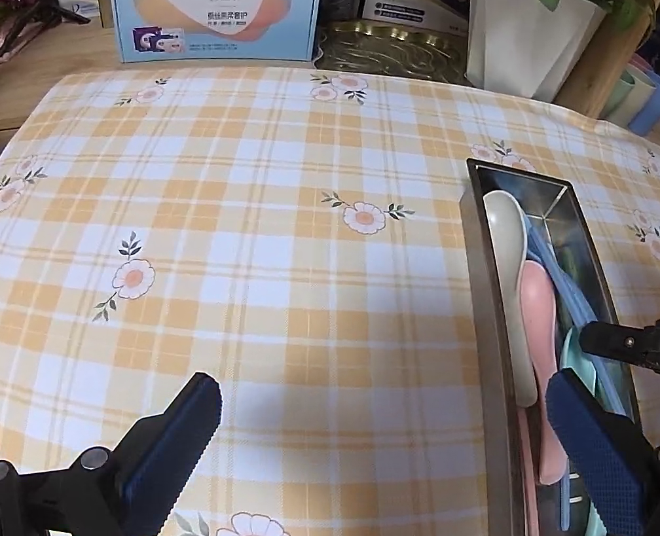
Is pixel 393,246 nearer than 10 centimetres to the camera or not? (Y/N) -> N
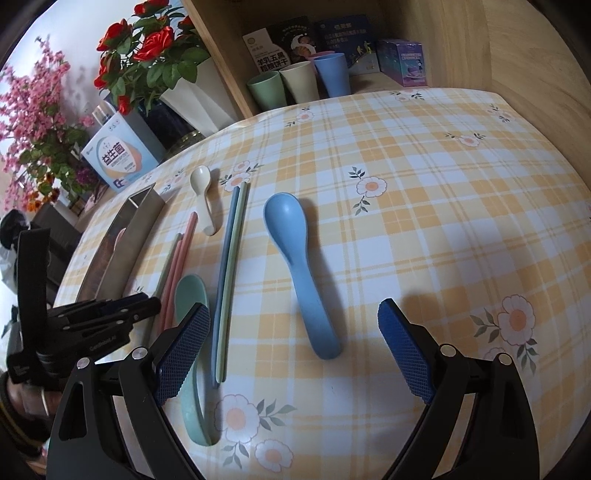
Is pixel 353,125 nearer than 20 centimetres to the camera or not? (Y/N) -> N
